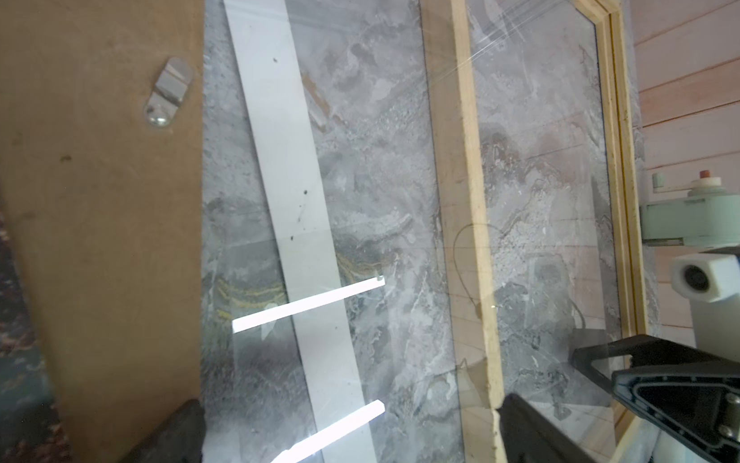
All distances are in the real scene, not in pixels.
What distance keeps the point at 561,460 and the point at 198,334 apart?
10.4cm

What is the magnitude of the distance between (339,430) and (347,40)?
0.165m

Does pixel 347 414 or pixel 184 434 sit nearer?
pixel 184 434

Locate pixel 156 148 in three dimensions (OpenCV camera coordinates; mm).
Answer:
(-67, -24, 91)

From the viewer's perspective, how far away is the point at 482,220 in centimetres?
16.8

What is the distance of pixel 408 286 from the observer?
0.158 metres

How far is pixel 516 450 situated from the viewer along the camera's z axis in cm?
8.6

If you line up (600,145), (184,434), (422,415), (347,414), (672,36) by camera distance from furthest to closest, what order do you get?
(672,36), (600,145), (422,415), (347,414), (184,434)

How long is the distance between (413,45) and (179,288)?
163mm

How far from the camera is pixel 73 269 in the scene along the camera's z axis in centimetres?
7.7

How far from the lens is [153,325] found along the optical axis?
0.087m

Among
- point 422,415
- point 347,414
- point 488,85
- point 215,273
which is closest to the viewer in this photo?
point 215,273

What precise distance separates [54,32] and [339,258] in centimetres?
11.0

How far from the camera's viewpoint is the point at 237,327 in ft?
0.343

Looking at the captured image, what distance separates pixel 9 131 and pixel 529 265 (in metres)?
0.278

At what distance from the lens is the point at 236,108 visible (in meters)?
0.110

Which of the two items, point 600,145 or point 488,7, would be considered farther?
point 600,145

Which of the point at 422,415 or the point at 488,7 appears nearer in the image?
the point at 422,415

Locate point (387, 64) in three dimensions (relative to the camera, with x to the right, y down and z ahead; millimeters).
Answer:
(8, -80, 159)

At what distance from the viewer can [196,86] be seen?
100mm

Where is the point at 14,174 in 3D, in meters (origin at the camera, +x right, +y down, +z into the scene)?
(-0.090, -0.014, 0.071)

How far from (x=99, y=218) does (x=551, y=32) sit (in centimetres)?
36.7

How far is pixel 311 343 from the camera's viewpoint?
0.400 ft
